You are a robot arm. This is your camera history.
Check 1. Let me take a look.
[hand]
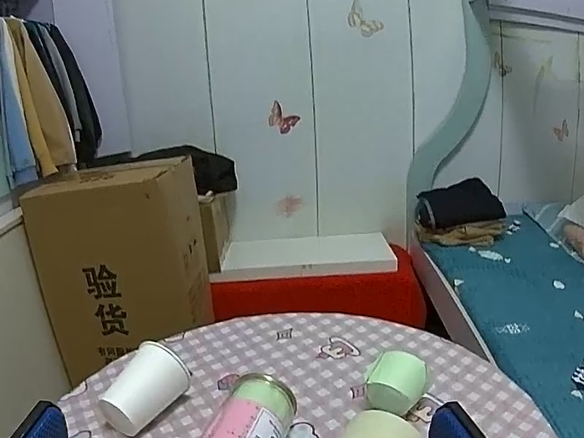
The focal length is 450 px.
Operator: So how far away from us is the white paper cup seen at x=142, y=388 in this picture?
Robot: Approx. 449 millimetres.
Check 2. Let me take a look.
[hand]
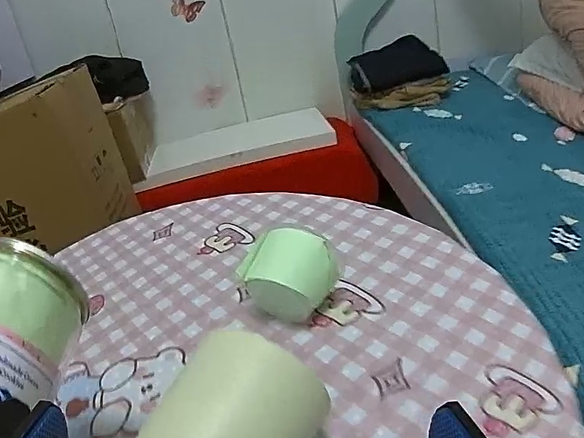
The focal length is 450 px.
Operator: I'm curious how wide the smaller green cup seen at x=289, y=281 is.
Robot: Approx. 65 millimetres.
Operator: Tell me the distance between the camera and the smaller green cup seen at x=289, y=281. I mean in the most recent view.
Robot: Approx. 295 millimetres.
